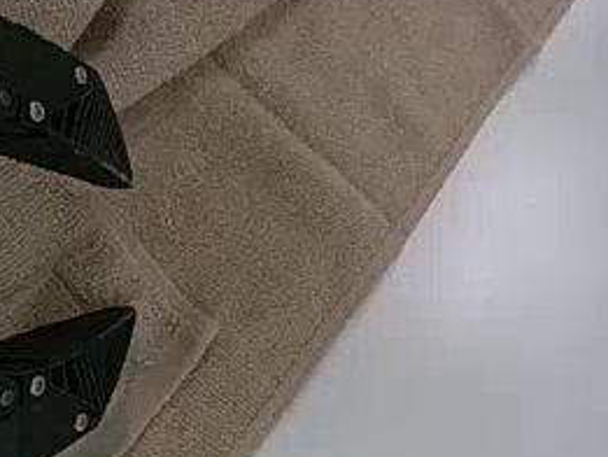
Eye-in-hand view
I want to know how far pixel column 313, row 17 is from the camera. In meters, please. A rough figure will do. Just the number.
0.30
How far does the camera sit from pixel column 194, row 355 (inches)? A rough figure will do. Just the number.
8
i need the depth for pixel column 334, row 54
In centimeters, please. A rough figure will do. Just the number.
29
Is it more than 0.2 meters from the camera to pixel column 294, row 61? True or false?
true
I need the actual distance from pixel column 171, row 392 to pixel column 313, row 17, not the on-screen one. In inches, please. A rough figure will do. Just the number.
9
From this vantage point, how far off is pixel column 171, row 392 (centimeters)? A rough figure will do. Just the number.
20
